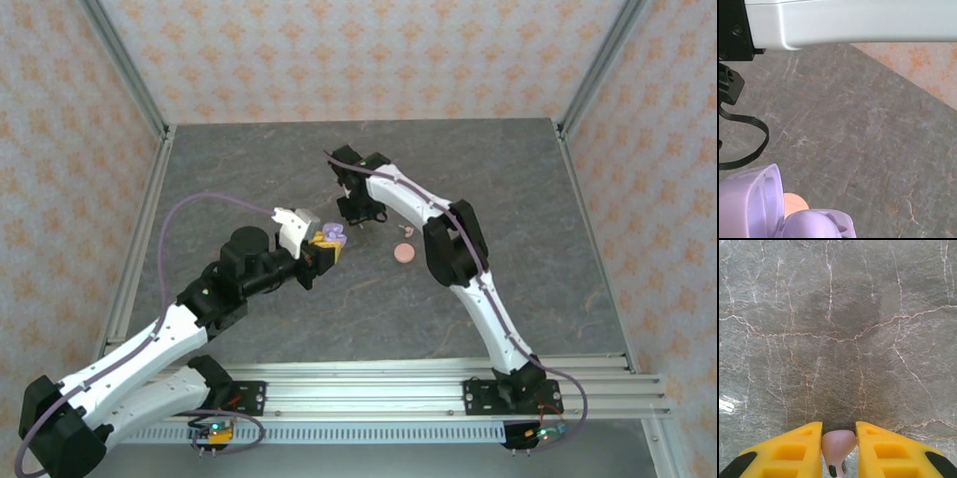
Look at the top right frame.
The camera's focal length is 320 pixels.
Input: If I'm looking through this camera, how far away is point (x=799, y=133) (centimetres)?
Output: 49.0 centimetres
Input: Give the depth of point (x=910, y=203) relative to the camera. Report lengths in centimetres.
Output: 45.1 centimetres
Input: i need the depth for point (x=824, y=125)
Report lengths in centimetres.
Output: 52.5 centimetres
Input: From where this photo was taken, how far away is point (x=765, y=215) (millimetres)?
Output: 77 millimetres
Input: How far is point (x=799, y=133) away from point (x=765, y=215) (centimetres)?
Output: 41.5 centimetres
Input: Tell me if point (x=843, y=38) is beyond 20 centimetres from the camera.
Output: no
